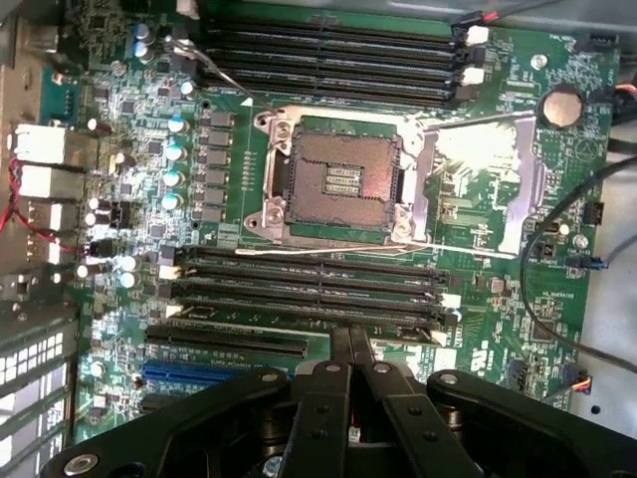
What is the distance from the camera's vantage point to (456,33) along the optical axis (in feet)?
0.67

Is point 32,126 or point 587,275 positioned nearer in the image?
point 32,126

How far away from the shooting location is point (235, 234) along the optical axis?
218mm

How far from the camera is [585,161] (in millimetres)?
212

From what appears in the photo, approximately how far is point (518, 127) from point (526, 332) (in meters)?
0.12

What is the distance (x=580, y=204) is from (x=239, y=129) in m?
0.19

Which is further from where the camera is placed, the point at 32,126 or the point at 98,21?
the point at 98,21

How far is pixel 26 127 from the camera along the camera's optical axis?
18.7 cm

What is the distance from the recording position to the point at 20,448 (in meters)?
0.19

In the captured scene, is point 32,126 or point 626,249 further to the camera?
point 626,249

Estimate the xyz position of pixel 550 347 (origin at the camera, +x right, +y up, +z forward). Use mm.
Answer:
(131, -58, 218)

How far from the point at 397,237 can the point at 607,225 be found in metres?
0.12

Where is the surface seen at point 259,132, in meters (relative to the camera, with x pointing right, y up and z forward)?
(-0.032, 0.061, 0.214)

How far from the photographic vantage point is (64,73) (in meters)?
0.21

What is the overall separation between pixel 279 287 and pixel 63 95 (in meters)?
0.16

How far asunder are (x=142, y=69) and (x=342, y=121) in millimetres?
114

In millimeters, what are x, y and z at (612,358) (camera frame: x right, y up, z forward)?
(165, -64, 217)

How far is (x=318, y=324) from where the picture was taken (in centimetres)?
21.8

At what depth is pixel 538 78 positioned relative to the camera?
0.21 metres

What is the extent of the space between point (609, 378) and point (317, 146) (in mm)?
210

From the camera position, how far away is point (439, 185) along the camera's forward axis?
21.3cm
